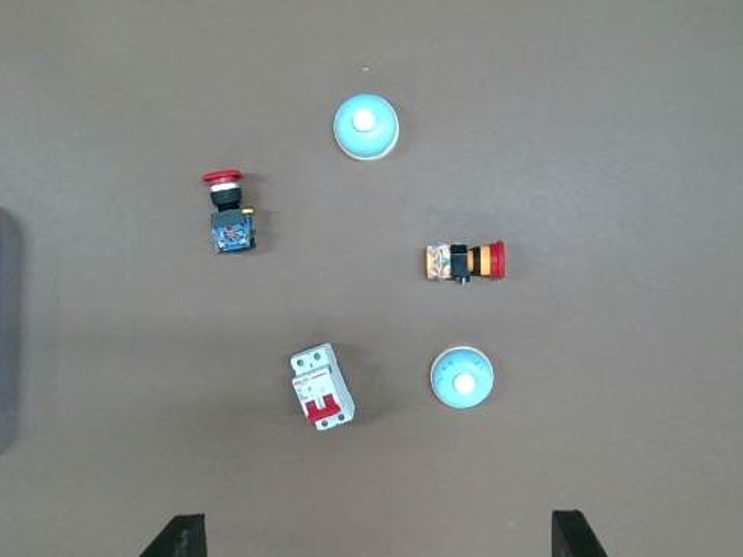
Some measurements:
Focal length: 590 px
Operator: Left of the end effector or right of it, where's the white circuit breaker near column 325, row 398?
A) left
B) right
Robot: A)
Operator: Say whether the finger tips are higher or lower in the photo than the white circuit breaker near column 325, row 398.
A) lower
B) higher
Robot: A)
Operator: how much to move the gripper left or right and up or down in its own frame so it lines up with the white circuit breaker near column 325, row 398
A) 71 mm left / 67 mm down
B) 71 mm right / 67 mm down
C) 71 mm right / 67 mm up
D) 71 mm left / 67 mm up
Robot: A)
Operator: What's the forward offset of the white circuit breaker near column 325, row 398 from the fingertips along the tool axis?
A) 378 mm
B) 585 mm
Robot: A)
